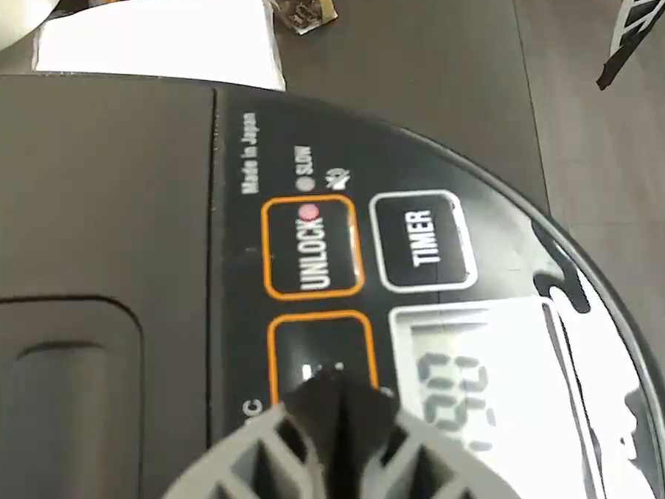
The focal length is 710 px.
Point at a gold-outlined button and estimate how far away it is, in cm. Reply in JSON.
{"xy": [315, 361], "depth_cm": 12.1}
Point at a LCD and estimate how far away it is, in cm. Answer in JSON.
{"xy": [468, 387], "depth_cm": 12.1}
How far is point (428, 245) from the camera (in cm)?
13.6
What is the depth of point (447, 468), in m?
0.095
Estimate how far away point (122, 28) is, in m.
0.497
